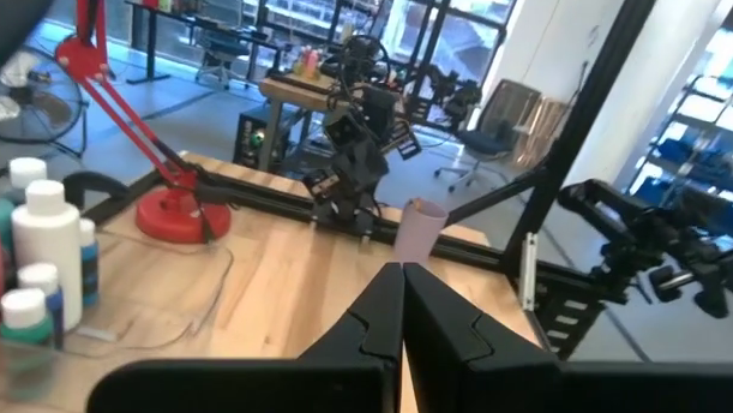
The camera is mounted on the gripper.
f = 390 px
<question>does point (155,259) sit further than 0.3 m away from the lens
Reply YES or NO.</question>
<answer>YES</answer>
<question>From the camera, how far is point (277,48)?</question>
<answer>It's roughly 4.02 m from the lens.</answer>
<question>Range to point (642,70)?</question>
<answer>Estimated at 3.58 m.</answer>
<question>Point (703,48): more than 1.5 m from the lens or not? Reply YES or NO.</question>
<answer>YES</answer>
<question>Of the two, point (54,135) and point (568,347), which one is farther back?</question>
<answer>Point (54,135) is further away.</answer>
<question>depth from camera for point (631,239)</question>
<answer>Approximately 0.79 m.</answer>
